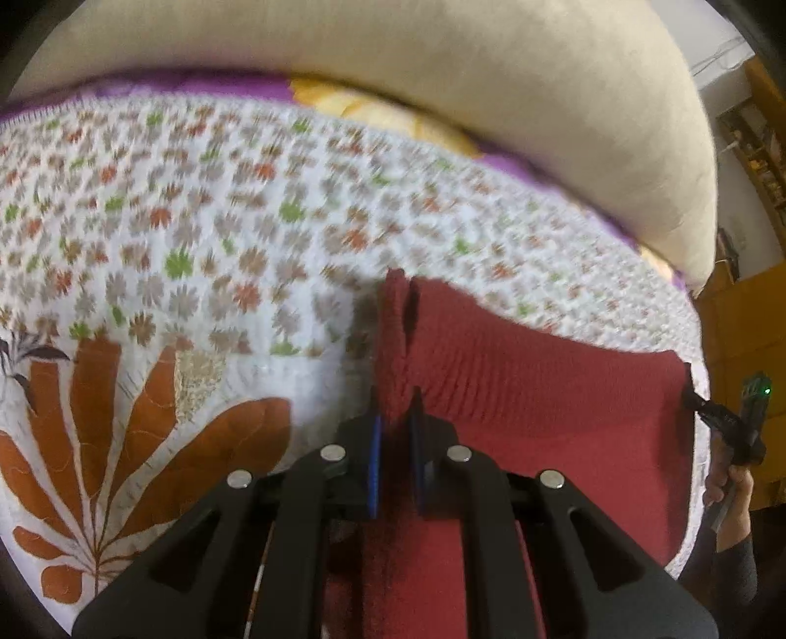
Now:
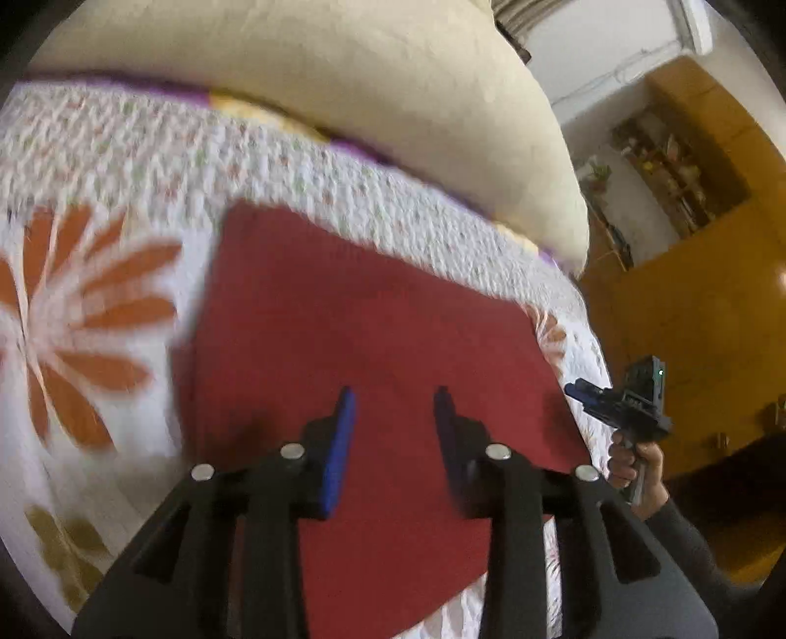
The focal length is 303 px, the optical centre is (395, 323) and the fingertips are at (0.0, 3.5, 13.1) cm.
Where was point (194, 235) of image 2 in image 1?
[308, 368]
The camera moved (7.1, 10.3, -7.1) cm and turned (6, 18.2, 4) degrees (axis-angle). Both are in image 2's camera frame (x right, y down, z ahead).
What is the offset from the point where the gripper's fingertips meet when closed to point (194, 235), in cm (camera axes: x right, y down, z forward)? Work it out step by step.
Same point in image 1: (308, 368)
Lens distortion: too large to triangulate
Depth by eye ~ 17.5 cm
Right of the camera ~ -14.4 cm
Down from the camera ~ -6.3 cm
From the fingertips = (right, down, depth) - fingertips = (-14.4, -6.3, 17.5) - (0.0, 3.5, 13.1) = (-14.4, -9.8, 4.4) cm
Is that point where the fingertips would close? no
